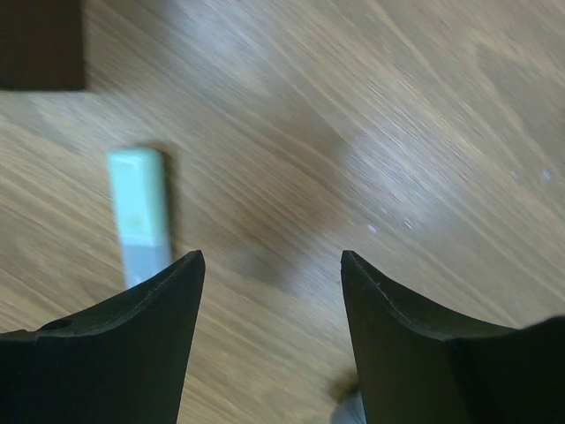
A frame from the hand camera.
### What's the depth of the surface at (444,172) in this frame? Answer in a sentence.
Its depth is about 16.8cm.

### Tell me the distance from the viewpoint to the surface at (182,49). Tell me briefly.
15.5cm.

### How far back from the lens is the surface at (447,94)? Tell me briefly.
Maybe 15.7cm.

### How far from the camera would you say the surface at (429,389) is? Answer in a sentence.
I'd estimate 6.1cm.

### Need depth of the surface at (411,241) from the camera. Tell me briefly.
Maybe 17.9cm.

